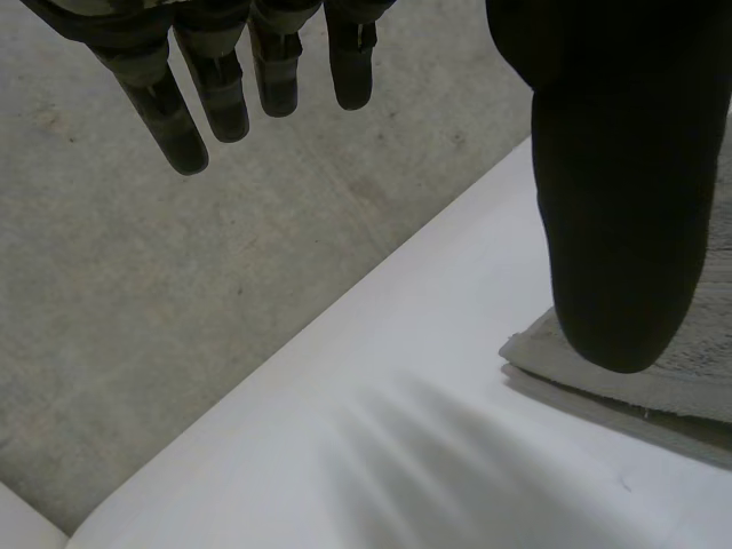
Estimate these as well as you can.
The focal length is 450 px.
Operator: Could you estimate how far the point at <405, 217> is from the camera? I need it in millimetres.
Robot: around 706 millimeters
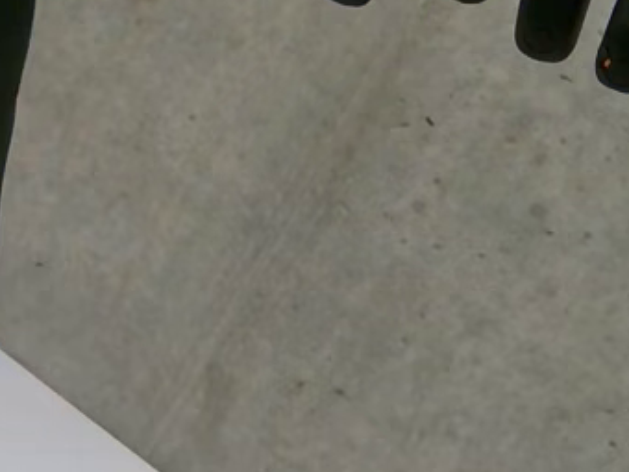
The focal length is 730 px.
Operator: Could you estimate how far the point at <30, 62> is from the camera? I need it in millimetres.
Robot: around 798 millimeters
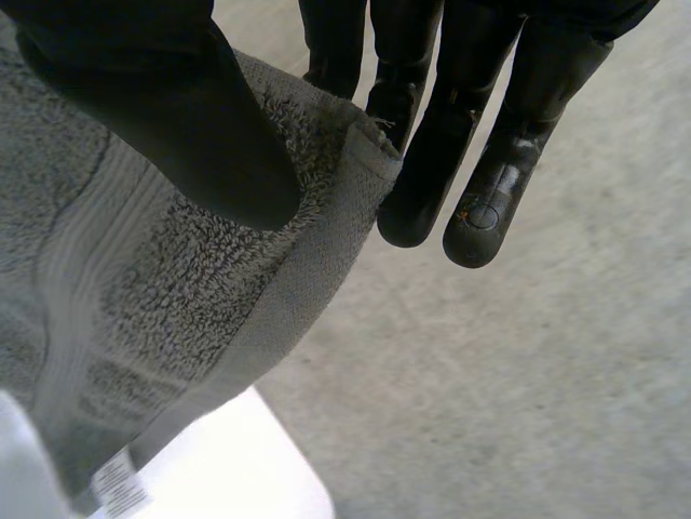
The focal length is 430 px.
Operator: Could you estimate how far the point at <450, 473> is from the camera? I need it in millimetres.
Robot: around 712 millimeters
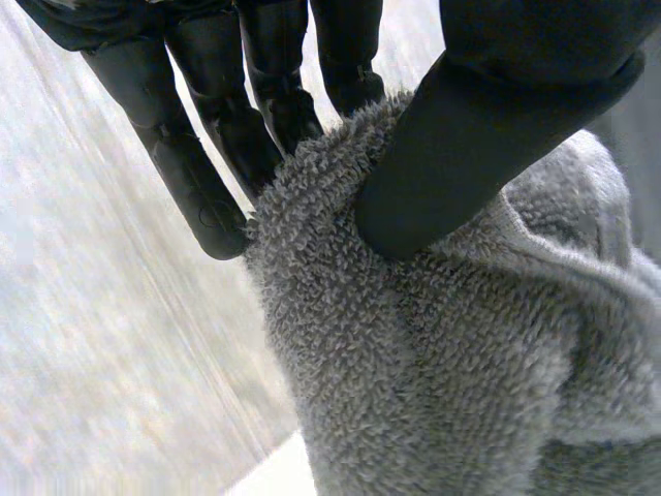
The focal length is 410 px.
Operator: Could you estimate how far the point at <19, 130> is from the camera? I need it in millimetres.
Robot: around 532 millimeters
